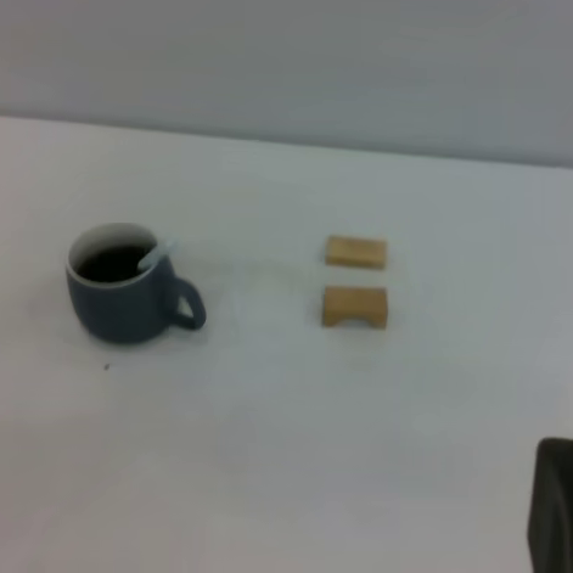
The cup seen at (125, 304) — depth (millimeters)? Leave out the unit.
630

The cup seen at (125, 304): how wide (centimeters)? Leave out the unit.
8.7

